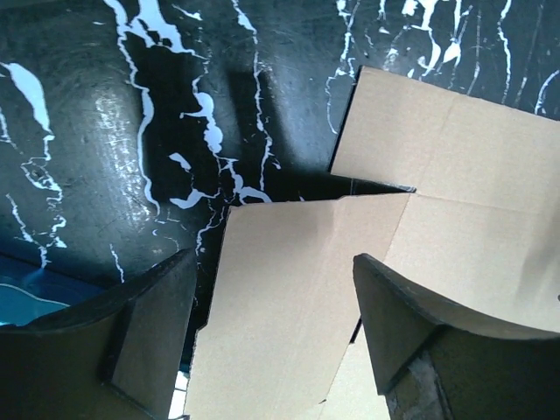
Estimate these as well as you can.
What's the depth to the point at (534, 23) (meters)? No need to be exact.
0.17 meters.

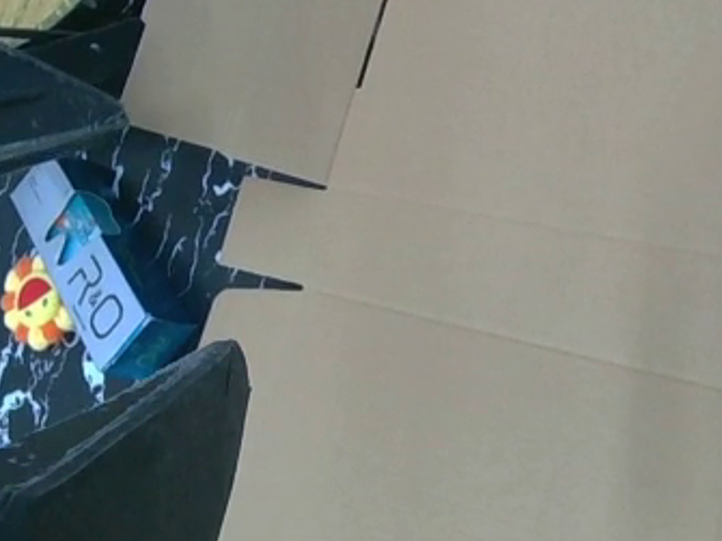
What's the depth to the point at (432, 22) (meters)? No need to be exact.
0.50 meters.

